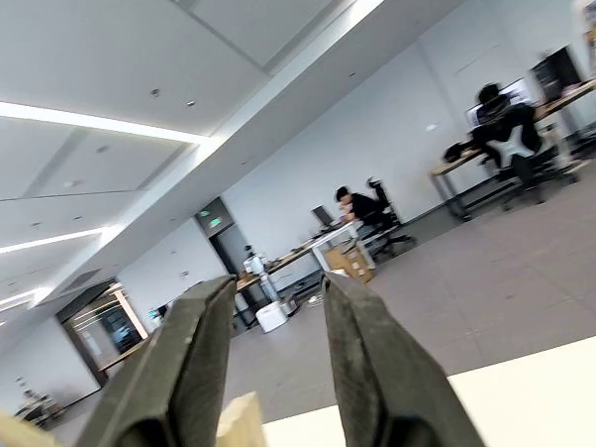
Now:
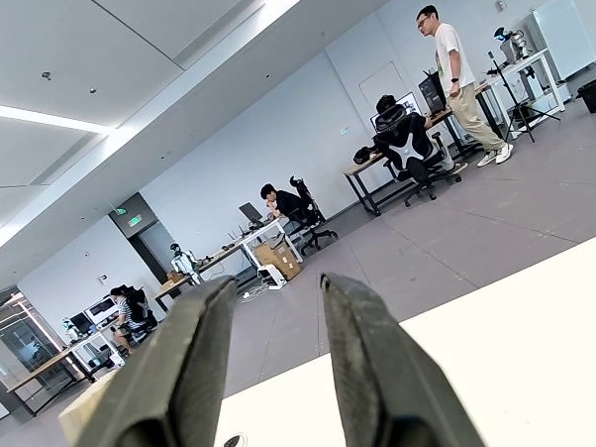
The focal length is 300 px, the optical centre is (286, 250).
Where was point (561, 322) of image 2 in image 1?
out of view
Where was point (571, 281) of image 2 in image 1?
out of view
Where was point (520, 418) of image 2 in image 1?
out of view
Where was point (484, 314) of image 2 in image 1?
out of view
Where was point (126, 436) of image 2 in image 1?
on the gripper
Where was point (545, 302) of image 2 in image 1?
out of view
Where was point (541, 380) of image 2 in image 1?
out of view
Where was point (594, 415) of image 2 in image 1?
out of view
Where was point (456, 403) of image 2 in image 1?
on the gripper
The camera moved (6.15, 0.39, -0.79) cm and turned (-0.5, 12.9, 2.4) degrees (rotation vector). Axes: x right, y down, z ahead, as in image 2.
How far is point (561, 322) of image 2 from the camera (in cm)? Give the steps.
Match in image 1: out of view, so can't triangulate
Depth by eye ≈ 30.9 cm
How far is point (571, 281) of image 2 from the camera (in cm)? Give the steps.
Match in image 1: out of view, so can't triangulate
Depth by eye ≈ 34.4 cm
